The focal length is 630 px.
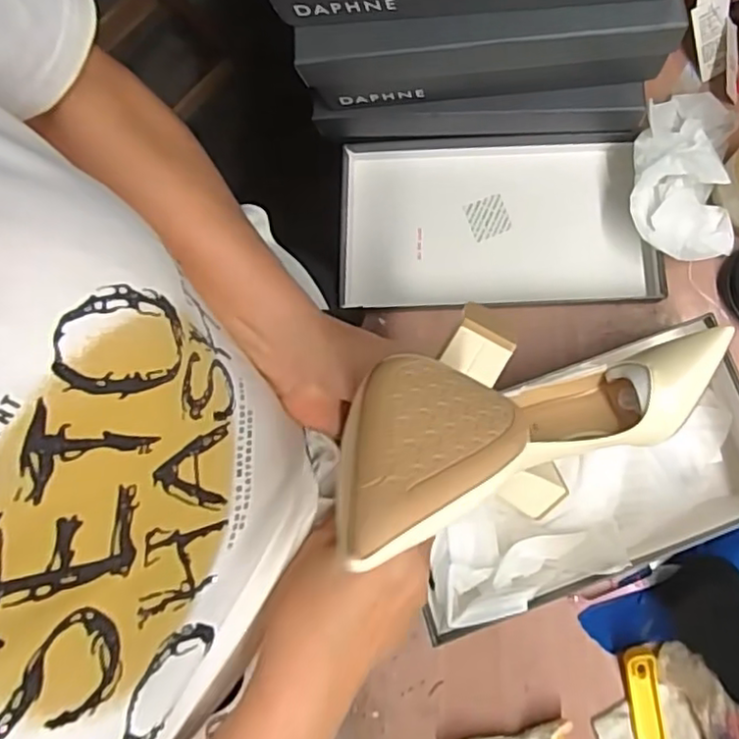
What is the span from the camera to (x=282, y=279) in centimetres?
38.5

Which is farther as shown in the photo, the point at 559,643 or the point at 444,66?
the point at 559,643

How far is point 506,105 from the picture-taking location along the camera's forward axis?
516mm

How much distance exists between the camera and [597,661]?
1.904 feet

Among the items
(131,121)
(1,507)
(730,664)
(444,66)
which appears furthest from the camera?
(730,664)

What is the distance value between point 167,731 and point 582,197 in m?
0.504

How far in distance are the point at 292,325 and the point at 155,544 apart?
0.474ft

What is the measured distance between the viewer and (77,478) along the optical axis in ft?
0.788

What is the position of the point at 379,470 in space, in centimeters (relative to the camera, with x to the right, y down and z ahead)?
(0.7, 3.2, 23.8)

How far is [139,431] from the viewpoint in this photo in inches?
10.21

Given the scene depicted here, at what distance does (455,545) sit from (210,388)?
298 millimetres

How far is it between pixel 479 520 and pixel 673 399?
18.4 cm

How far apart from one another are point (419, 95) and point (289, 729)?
1.431 feet

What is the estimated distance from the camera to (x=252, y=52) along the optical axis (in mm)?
1272

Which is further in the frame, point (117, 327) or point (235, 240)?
point (235, 240)

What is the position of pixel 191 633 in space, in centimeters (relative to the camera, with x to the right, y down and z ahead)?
(-6.2, 9.5, 29.4)

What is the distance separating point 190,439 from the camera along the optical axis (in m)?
0.292

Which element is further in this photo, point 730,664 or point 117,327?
point 730,664

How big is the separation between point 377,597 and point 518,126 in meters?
0.407

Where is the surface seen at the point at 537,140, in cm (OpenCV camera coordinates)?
(16.4, -22.5, 57.2)

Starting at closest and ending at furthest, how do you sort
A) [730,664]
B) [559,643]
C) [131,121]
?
[131,121] → [730,664] → [559,643]

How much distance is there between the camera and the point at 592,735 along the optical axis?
22.80 inches

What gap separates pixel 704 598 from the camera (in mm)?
547
